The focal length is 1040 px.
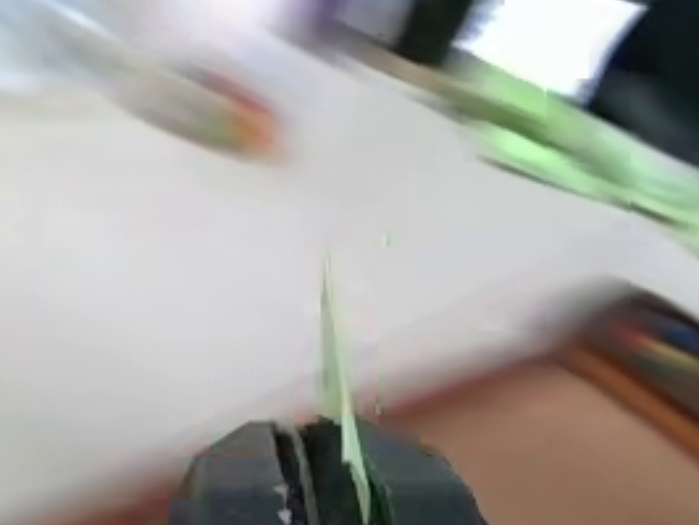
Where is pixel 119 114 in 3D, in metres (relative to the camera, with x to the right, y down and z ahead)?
(-0.113, -0.072, 0.504)

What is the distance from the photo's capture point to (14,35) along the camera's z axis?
19.01 inches

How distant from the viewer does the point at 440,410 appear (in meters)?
0.362

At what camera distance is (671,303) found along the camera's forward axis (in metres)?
0.488

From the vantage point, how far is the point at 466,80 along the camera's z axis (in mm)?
691

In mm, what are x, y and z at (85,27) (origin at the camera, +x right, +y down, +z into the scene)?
(-133, -118, 519)

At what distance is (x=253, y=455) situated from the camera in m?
0.080

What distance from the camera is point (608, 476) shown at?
1.184 feet

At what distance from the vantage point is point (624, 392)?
1.324ft

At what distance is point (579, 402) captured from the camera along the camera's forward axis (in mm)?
398

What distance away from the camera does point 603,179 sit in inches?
26.11
